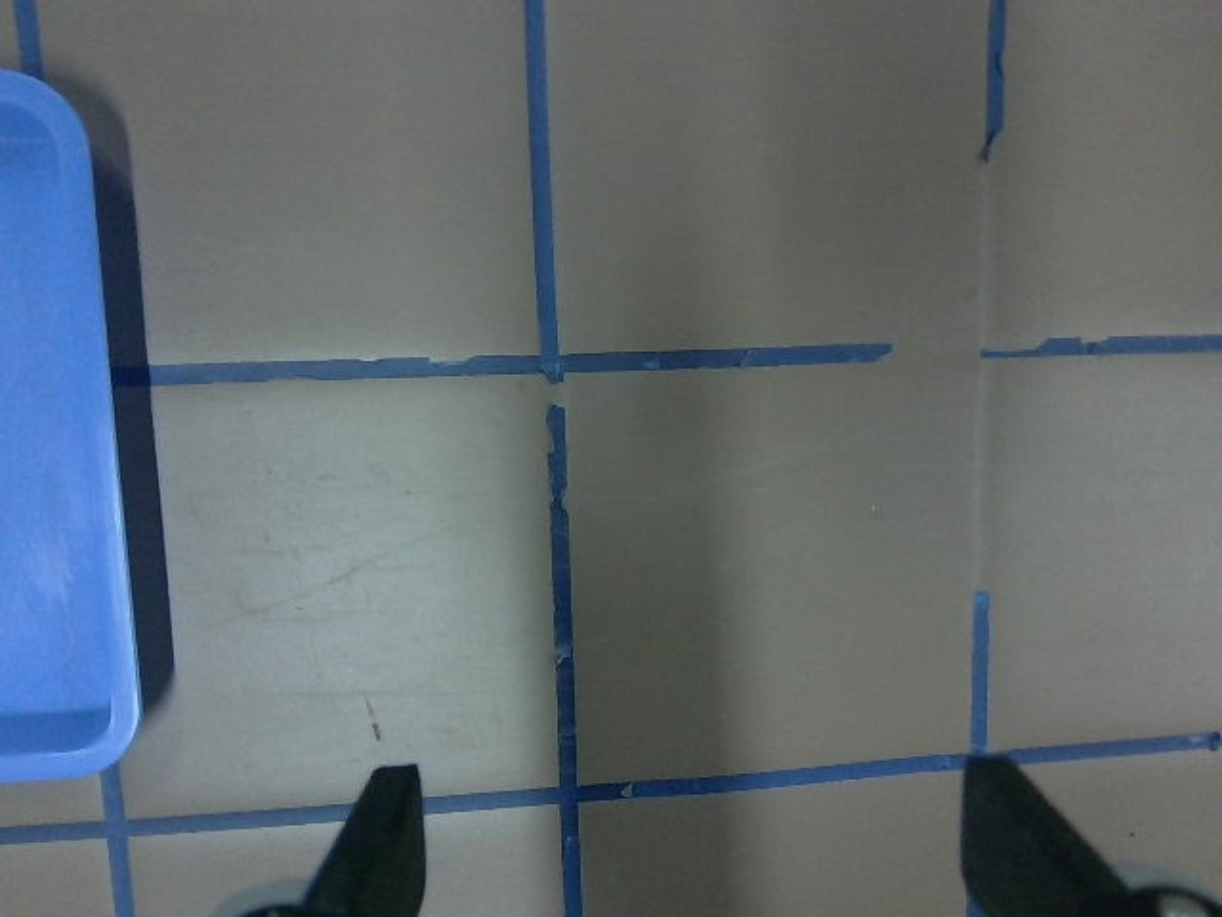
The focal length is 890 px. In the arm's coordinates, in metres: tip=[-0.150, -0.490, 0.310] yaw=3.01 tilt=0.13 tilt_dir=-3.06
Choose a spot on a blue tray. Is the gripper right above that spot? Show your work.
Blue tray: at (69, 686)
Where the gripper would land: (569, 520)
Gap right in the picture ≈ -0.258 m
Gap up in the picture ≈ -0.077 m
Picture right, in the arm's axes = (cos(yaw), sin(yaw)) = (cos(3.01), sin(3.01)) = (-0.991, 0.131)
Picture up, in the arm's axes = (-sin(yaw), cos(yaw)) = (-0.131, -0.991)
Move = gap right × picture right + gap up × picture up = -0.258 × (-0.991, 0.131) + (-0.077) × (-0.131, -0.991) = (0.266, 0.043) m
New position = tip + move = (-0.150, -0.490) + (0.266, 0.043) = (0.116, -0.447) m
Length of the move = √(0.266² + 0.043²) = 0.269 m
Lined up (within 0.02 m)? 0.269 ≥ 0.02, so no
